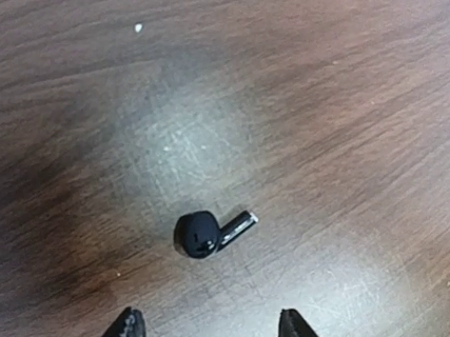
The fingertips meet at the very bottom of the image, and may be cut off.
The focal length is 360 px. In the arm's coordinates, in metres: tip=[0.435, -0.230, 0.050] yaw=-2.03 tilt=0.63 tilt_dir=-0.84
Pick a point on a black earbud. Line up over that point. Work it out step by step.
Black earbud: pixel (199, 236)
Going straight down, the gripper lands at: (184, 292)
Offset right in the picture ≈ 0.004 m
Offset up in the picture ≈ 0.024 m
Picture right, in the arm's axes = (cos(yaw), sin(yaw)) = (cos(-2.03), sin(-2.03)) = (-0.443, -0.896)
Picture up, in the arm's axes = (-sin(yaw), cos(yaw)) = (0.896, -0.443)
Move = offset right × picture right + offset up × picture up = 0.004 × (-0.443, -0.896) + 0.024 × (0.896, -0.443) = (0.020, -0.014) m
Goal = tip + move = (0.435, -0.230) + (0.020, -0.014) = (0.455, -0.244) m
Length of the move = √(0.020² + (-0.014)²) = 0.024 m
Lined up to begin with (within 0.02 m)? 0.024 ≥ 0.02, so no
